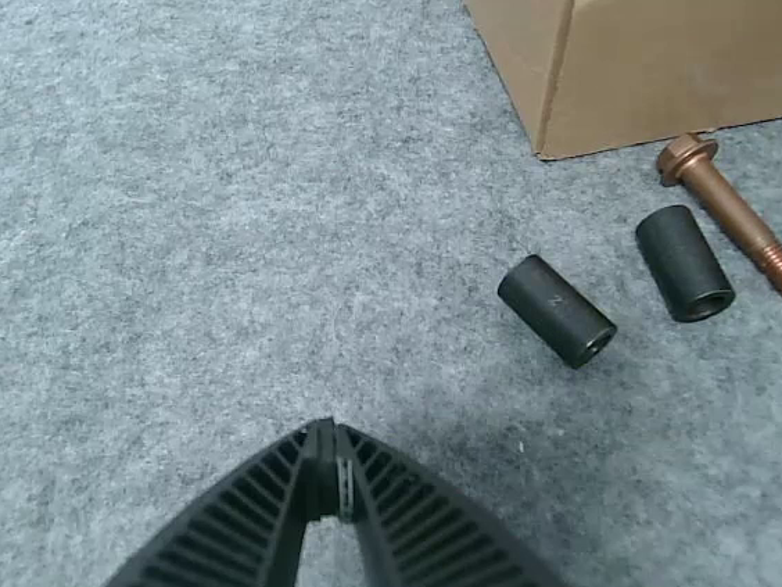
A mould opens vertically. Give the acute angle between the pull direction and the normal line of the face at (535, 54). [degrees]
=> Approx. 86 degrees
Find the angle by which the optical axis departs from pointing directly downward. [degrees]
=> Approx. 33 degrees
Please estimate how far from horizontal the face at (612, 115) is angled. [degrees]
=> Approx. 81 degrees
